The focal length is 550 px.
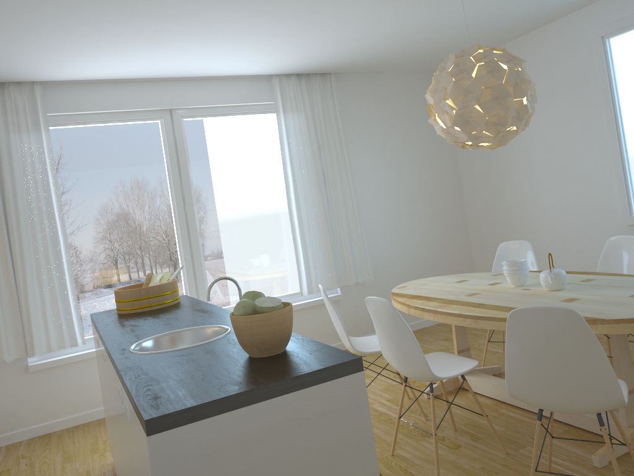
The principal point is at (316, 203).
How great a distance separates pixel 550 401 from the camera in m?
2.15

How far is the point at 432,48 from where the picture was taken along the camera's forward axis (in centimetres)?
507

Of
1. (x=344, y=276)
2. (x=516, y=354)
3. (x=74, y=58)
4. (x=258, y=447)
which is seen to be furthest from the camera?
(x=344, y=276)

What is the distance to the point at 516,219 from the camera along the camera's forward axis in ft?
17.9

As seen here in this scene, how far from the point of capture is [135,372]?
1.77 m

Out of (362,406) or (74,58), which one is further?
(74,58)

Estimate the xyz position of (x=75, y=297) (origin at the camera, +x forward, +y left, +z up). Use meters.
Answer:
(4.33, 1.91, -0.75)

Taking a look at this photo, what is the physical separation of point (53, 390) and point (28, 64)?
2461 mm

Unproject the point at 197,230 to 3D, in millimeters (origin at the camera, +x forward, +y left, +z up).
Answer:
(4900, 1066, -240)

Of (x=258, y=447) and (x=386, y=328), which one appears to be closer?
(x=258, y=447)

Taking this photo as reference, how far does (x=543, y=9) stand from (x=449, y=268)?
2774 mm

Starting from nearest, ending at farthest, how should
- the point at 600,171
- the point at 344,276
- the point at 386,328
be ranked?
the point at 386,328 < the point at 600,171 < the point at 344,276

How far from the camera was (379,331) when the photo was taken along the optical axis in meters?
2.88

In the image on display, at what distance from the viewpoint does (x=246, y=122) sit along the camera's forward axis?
17.0 ft

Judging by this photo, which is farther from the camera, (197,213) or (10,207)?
(197,213)

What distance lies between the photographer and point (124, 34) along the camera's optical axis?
3.57 metres

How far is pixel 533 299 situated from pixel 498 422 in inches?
31.3

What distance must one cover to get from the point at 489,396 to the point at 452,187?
290 cm

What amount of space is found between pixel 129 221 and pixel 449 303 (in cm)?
282

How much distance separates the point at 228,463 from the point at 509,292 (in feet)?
7.71

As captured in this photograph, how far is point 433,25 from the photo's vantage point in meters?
4.37

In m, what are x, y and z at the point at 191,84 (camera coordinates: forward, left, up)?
(4.90, 1.12, 1.06)

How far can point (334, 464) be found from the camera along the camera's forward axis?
58.8 inches
